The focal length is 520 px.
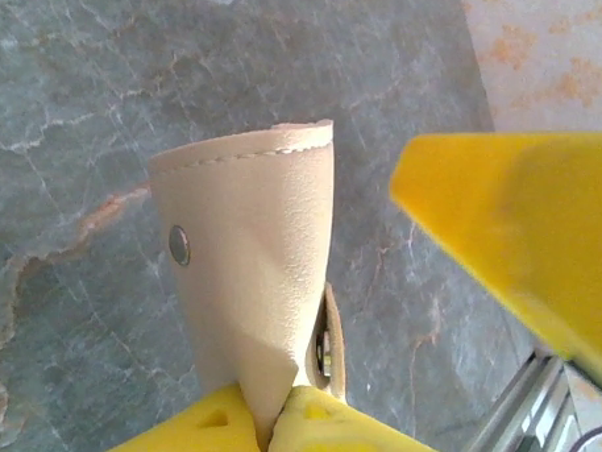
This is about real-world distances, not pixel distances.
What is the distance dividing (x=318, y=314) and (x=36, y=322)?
0.09 meters

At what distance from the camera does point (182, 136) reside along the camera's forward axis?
19.8cm

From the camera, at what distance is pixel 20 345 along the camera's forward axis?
132 millimetres

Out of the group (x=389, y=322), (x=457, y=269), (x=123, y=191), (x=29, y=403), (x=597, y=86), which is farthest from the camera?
(x=597, y=86)

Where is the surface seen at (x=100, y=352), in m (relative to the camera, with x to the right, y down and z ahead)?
(-0.060, 0.038, 0.151)

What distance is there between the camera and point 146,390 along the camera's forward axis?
161 mm

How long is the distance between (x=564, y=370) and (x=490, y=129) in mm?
310

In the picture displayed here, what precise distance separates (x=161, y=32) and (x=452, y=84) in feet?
1.28

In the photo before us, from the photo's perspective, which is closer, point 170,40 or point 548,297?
point 548,297

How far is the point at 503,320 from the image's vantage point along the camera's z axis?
494 mm

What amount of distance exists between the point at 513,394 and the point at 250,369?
44.5 centimetres

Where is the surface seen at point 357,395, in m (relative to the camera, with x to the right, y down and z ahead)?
(0.028, 0.085, 0.261)

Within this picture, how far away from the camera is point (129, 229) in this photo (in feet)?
0.55

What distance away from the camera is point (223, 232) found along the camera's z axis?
81 mm

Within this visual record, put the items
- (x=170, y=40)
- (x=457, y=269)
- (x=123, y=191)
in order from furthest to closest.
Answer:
(x=457, y=269)
(x=170, y=40)
(x=123, y=191)

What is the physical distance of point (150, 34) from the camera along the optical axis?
195mm

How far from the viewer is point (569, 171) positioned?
0.07 m

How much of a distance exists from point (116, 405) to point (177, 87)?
119 mm

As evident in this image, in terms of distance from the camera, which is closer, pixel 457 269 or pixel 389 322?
pixel 389 322

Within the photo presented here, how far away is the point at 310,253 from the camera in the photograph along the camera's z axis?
88 mm

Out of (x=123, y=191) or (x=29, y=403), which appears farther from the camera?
(x=123, y=191)

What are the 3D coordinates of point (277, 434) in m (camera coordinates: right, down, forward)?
(-0.003, 0.029, 0.073)

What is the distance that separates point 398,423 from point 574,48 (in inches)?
20.93
